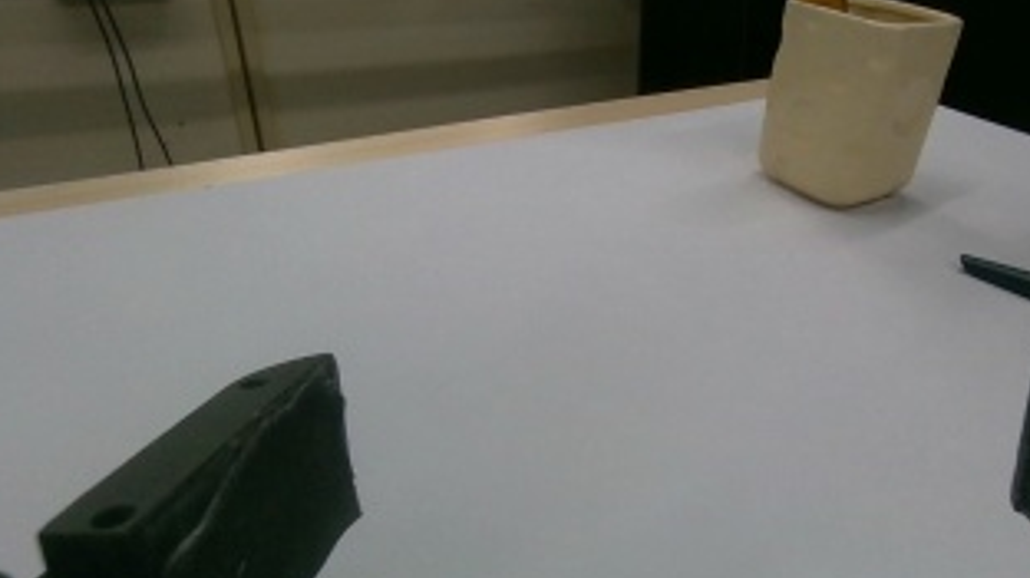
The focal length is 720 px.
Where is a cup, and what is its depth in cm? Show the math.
Position in the image: (859, 67)
Opposite edges: (769, 82), (927, 117)
Size in pixels = √((927 - 769)² + (117 - 82)²) = 162 px
True size ≈ 9.5 cm
Depth = focal length · true size / size in pixels = 720 · 9.5 / 162 = 42.2 cm
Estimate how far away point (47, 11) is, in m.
1.11
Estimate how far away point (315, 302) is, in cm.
31.2
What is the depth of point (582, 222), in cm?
39.8
